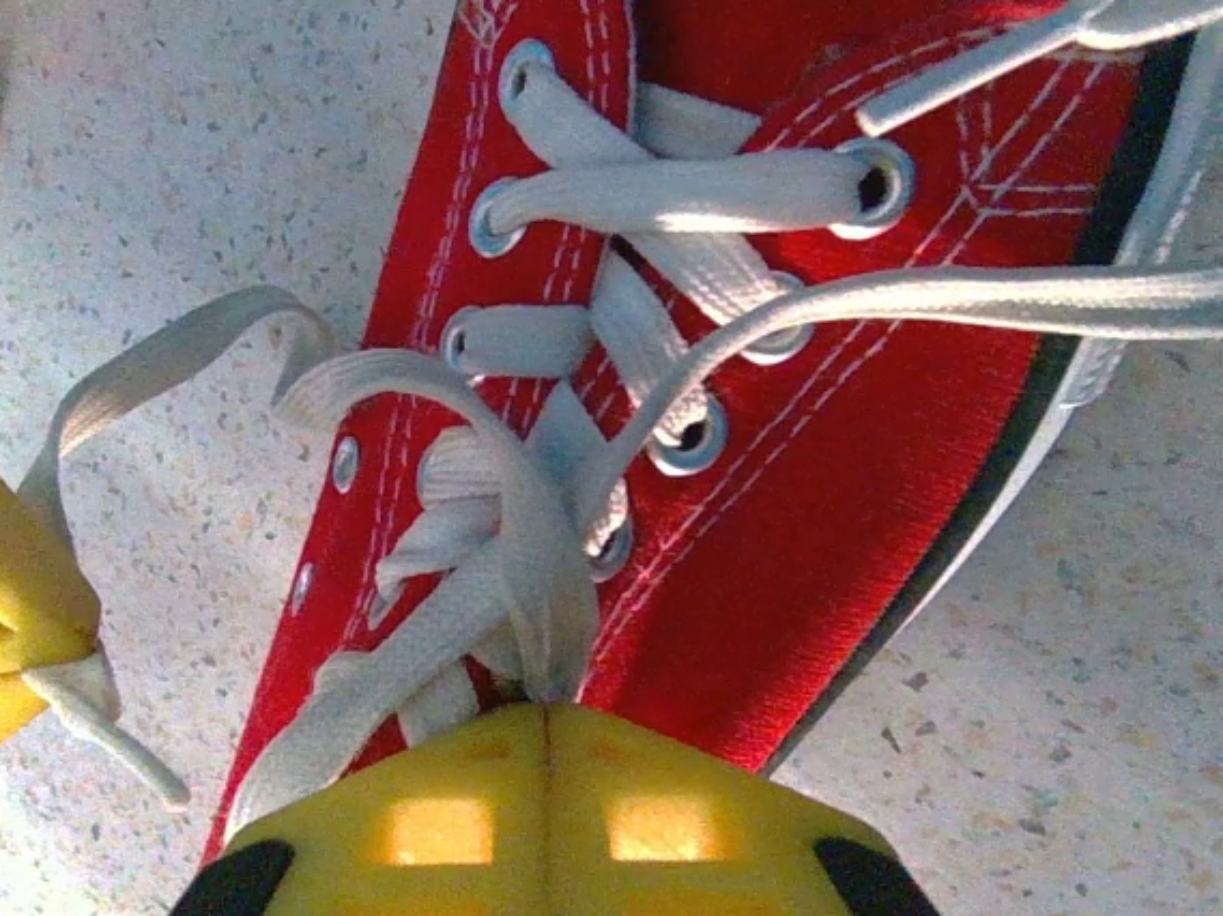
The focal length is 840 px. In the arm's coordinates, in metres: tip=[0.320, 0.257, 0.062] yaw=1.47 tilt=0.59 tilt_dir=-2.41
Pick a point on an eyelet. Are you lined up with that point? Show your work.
Eyelet: pixel (890, 175)
Spot straight below the gripper: (597, 706)
Error right in the picture ≈ 0.033 m
Error up in the picture ≈ 0.062 m
Picture right, in the arm's axes = (cos(yaw), sin(yaw)) = (cos(1.47), sin(1.47)) = (0.101, 0.995)
Picture up, in the arm's axes = (-sin(yaw), cos(yaw)) = (-0.995, 0.101)
Move = error right * picture right + error up * picture up = 0.033 * (0.101, 0.995) + 0.062 * (-0.995, 0.101) = (-0.058, 0.039) m
Target = tip + move = (0.320, 0.257) + (-0.058, 0.039) = (0.262, 0.296) m
Distance to move = sqrt((-0.058)^2 + 0.039^2) = 0.070 m
Lined up (within 0.02 m)? 0.070 >= 0.02, so no
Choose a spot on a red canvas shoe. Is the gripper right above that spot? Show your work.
Red canvas shoe: pixel (757, 175)
Spot straight below the gripper: (597, 706)
Error right in the picture ≈ 0.021 m
Error up in the picture ≈ 0.061 m
Picture right, in the arm's axes = (cos(yaw), sin(yaw)) = (cos(1.47), sin(1.47)) = (0.101, 0.995)
Picture up, in the arm's axes = (-sin(yaw), cos(yaw)) = (-0.995, 0.101)
Move = error right * picture right + error up * picture up = 0.021 * (0.101, 0.995) + 0.061 * (-0.995, 0.101) = (-0.059, 0.027) m
Target = tip + move = (0.320, 0.257) + (-0.059, 0.027) = (0.261, 0.284) m
Distance to move = sqrt((-0.059)^2 + 0.027^2) = 0.065 m
Lined up (within 0.02 m)? 0.065 >= 0.02, so no
